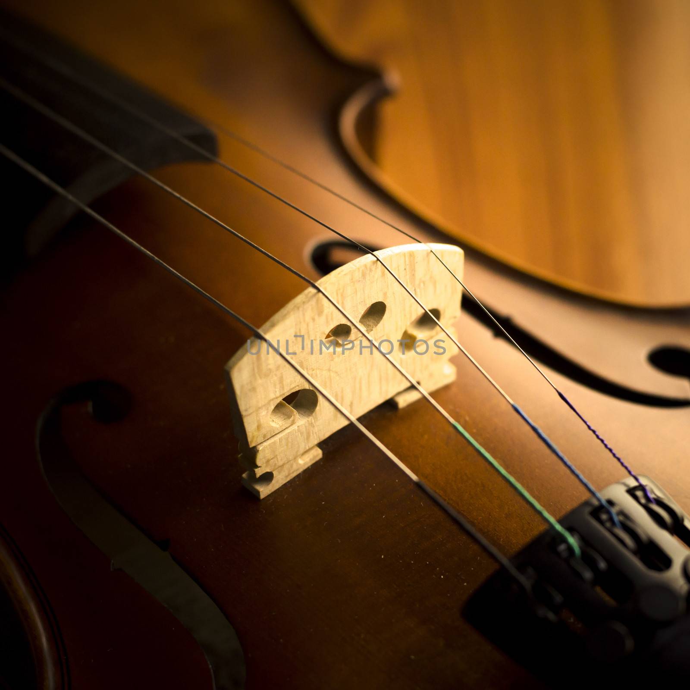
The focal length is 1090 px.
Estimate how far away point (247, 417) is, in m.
0.165
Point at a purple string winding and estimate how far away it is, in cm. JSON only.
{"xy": [607, 446], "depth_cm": 16.2}
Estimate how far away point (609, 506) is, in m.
0.154
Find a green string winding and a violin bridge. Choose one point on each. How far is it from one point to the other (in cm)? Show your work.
Green string winding: at (522, 490), depth ~ 15.0 cm
Violin bridge: at (341, 357), depth ~ 17.4 cm
Difference in the image plane ~ 3.1 cm
Depth difference = 17.4 - 15.0 = 2.4 cm
Straight-line distance = sqrt(difference in the image plane**2 + depth difference**2) = sqrt(3.1**2 + 2.4**2) = 3.9 cm
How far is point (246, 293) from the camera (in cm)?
21.7
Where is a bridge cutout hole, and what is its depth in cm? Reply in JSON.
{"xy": [294, 407], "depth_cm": 17.8}
